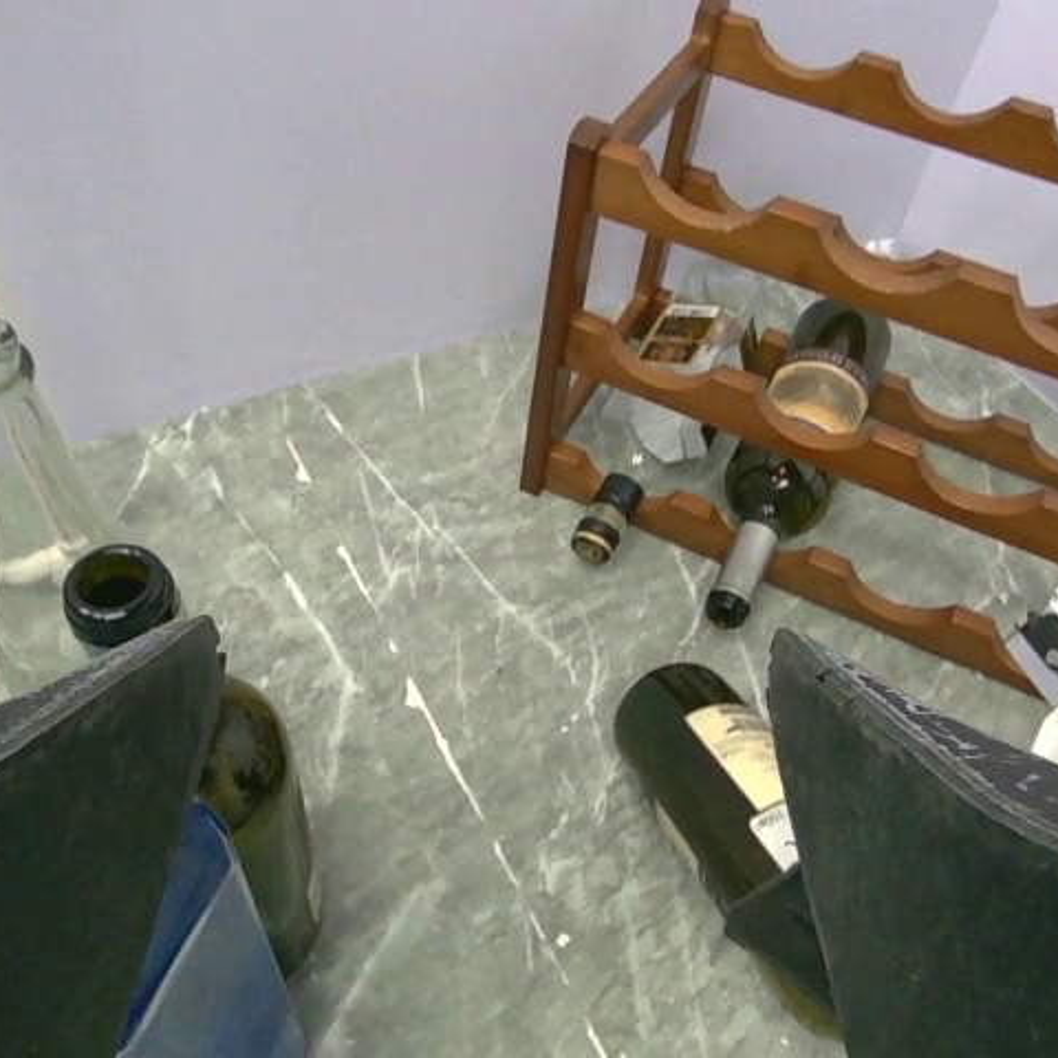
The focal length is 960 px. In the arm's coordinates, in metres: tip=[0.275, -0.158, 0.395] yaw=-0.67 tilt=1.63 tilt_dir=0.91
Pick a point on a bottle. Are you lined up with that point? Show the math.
Bottle: pixel (122, 596)
Going straight down, the gripper lands: below the image
Gap right in the image ~ -0.100 m
Gap up in the image ~ 0.078 m
Image right, in the arm's axes = (cos(yaw), sin(yaw)) = (cos(-0.67), sin(-0.67)) = (0.784, -0.621)
Image up, in the arm's axes = (-sin(yaw), cos(yaw)) = (0.621, 0.784)
Move = gap right * image right + gap up * image up = -0.100 * (0.784, -0.621) + 0.078 * (0.621, 0.784) = (-0.030, 0.123) m
Target = tip + move = (0.275, -0.158) + (-0.030, 0.123) = (0.245, -0.035) m
Length of the move = sqrt((-0.030)**2 + 0.123**2) = 0.127 m
Lined up (within 0.02 m)? 0.127 >= 0.02, so no
